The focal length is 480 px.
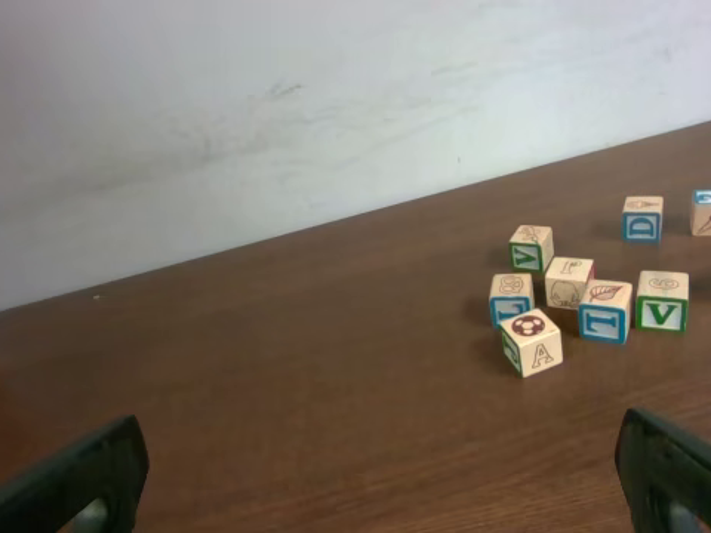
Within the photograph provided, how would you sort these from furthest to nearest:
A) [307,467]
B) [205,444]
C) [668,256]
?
[668,256] → [205,444] → [307,467]

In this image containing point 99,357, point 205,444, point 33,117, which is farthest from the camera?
point 33,117

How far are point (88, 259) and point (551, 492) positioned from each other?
630mm

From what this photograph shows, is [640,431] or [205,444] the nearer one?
[640,431]

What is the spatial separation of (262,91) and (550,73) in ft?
1.120

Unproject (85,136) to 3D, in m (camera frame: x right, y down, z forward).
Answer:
(-0.317, -0.153, 0.583)

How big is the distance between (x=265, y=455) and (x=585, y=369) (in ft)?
0.728

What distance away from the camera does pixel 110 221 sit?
63.5 centimetres

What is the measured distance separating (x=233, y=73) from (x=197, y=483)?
43.1 cm

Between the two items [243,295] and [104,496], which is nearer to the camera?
[104,496]

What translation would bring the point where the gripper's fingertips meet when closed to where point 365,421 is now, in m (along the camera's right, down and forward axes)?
(0.002, 0.071, 0.232)

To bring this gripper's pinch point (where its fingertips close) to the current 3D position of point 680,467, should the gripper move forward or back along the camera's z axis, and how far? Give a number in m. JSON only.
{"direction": "back", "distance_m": 0.024}

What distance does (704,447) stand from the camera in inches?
2.84

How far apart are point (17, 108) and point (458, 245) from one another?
521 mm

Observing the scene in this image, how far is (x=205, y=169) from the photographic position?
23.87 inches

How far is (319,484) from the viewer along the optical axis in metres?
0.294

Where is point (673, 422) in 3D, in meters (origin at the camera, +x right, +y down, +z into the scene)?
(0.180, 0.089, 0.260)

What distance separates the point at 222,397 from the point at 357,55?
15.53 inches

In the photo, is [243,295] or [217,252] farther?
[217,252]

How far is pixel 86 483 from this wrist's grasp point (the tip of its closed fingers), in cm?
5.0

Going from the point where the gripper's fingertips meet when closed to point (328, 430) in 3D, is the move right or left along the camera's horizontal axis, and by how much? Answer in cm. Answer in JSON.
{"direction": "left", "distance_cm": 2.3}

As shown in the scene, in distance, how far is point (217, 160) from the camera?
60.2 centimetres

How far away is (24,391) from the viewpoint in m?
0.486

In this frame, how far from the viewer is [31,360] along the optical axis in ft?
1.759

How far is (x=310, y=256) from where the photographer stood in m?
0.568

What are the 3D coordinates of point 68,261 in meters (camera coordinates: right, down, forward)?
(-0.380, -0.007, 0.660)

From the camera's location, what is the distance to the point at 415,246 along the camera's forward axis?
52.0 centimetres
